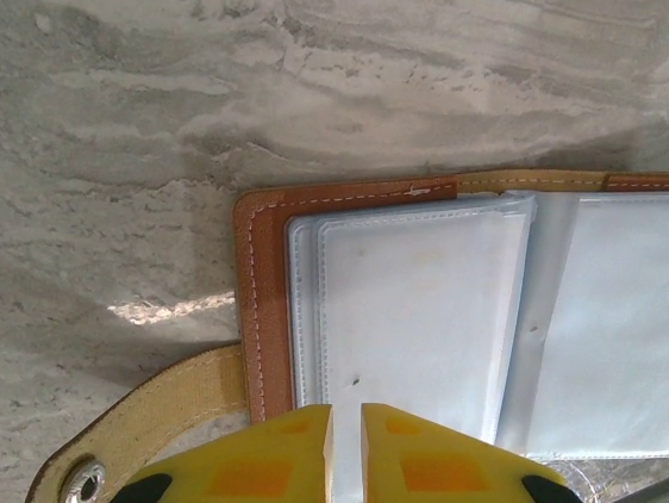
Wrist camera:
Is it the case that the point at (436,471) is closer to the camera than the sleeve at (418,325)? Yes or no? Yes.
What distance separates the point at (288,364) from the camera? Its depth is about 12.6 cm.
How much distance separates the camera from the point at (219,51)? Roughly 9.6 cm from the viewpoint.
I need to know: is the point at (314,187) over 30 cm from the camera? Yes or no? No.
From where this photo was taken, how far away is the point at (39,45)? Estimated at 8.6 cm.
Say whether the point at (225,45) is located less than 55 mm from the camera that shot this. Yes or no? No.
